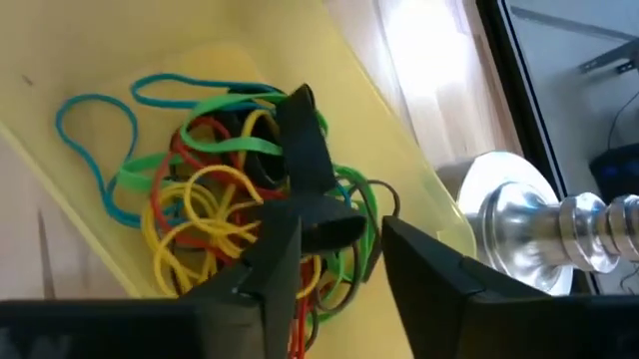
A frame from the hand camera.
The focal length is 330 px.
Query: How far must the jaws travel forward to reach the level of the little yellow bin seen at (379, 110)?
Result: 0.062 m
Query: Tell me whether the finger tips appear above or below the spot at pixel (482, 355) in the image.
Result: Above
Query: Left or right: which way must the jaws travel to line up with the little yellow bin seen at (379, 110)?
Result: Right
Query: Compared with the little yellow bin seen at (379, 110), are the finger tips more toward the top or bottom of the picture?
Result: Bottom
